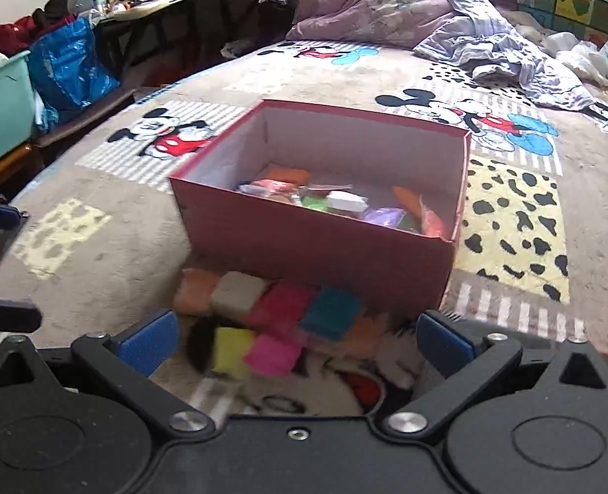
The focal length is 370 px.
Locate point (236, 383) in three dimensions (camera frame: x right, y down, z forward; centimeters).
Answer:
(-5.7, 11.8, 29.9)

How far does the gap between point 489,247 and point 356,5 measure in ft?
3.30

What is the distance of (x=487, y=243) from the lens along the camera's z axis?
0.40 meters

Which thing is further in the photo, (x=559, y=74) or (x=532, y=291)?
(x=559, y=74)

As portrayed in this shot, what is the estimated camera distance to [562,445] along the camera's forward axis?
0.04 m

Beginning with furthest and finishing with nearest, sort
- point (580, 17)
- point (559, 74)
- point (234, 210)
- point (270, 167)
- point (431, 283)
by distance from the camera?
point (580, 17), point (559, 74), point (270, 167), point (234, 210), point (431, 283)

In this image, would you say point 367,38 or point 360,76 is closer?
point 360,76

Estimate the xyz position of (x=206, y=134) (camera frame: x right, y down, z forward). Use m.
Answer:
(-0.175, -0.200, 0.626)

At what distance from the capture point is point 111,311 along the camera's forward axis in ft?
1.16

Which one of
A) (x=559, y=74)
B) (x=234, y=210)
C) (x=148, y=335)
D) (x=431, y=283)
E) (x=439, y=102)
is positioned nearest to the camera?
(x=148, y=335)

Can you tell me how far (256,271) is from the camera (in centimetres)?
38.2

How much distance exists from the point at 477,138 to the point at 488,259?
29.5cm

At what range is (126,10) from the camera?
3.299 feet

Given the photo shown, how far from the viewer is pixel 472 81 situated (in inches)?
31.25

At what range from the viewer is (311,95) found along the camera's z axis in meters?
0.73

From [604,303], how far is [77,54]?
148.5 centimetres

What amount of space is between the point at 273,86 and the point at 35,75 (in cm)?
85.4

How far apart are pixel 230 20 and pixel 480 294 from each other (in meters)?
2.05

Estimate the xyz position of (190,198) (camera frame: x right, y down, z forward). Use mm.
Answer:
(-112, -47, 351)

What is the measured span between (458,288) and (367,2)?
3.435 feet

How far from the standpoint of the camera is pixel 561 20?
1.07m

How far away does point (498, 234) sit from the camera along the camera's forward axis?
0.41 metres

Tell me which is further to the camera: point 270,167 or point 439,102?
point 439,102
